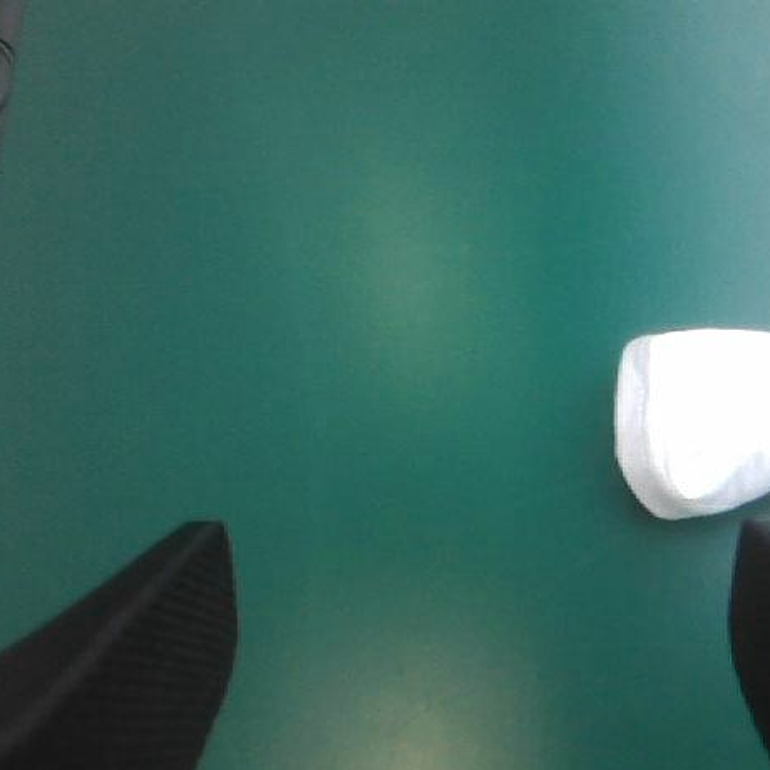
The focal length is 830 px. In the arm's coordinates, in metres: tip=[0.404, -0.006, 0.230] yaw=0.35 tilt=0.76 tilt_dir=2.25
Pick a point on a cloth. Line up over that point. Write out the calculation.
Cloth: pixel (727, 410)
Going straight down, the gripper lands at: (637, 618)
Offset right in the picture: about 0.036 m
Offset up in the picture: about 0.054 m
Picture right, in the arm's axes = (cos(yaw), sin(yaw)) = (cos(0.35), sin(0.35)) = (0.939, 0.343)
Picture up, in the arm's axes = (-sin(yaw), cos(yaw)) = (-0.343, 0.939)
Move = offset right * picture right + offset up * picture up = 0.036 * (0.939, 0.343) + 0.054 * (-0.343, 0.939) = (0.015, 0.063) m
Goal = tip + move = (0.404, -0.006) + (0.015, 0.063) = (0.419, 0.057) m
Distance to move = sqrt(0.015^2 + 0.063^2) = 0.065 m
Already lined up (within 0.02 m)? 0.065 >= 0.02, so no
